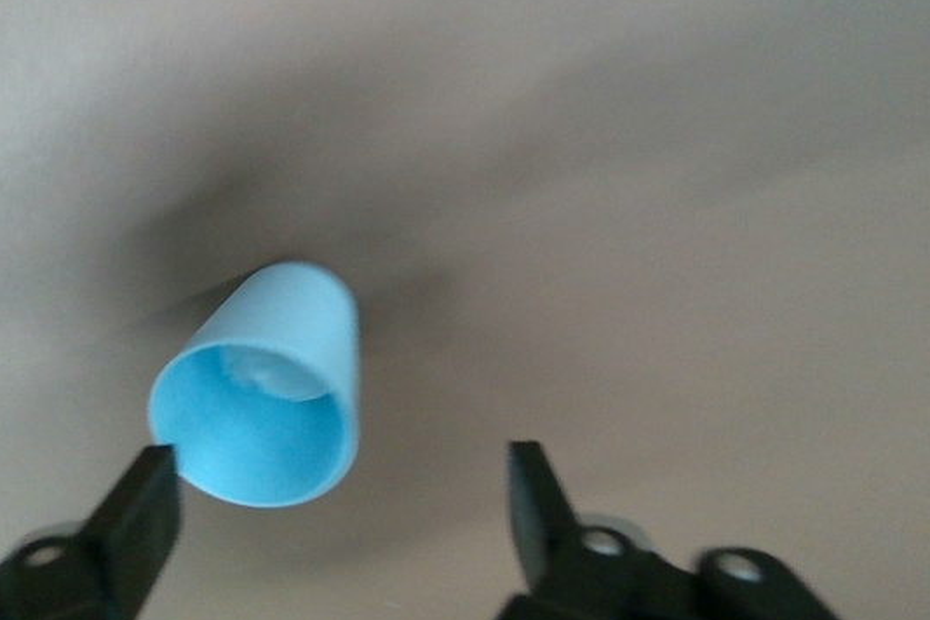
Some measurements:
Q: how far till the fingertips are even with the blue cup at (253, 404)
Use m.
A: 0.110 metres
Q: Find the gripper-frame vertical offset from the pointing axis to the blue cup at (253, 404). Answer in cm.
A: down 3.1 centimetres
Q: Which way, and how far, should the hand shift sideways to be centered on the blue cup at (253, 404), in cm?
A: left 4.5 centimetres
